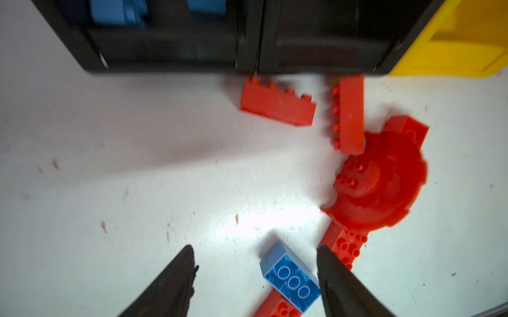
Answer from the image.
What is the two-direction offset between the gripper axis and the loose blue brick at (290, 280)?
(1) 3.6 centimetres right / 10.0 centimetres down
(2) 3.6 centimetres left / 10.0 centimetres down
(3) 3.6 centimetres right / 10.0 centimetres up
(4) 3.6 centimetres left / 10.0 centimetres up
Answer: (1)
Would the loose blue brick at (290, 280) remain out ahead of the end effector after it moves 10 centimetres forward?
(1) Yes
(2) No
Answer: (2)
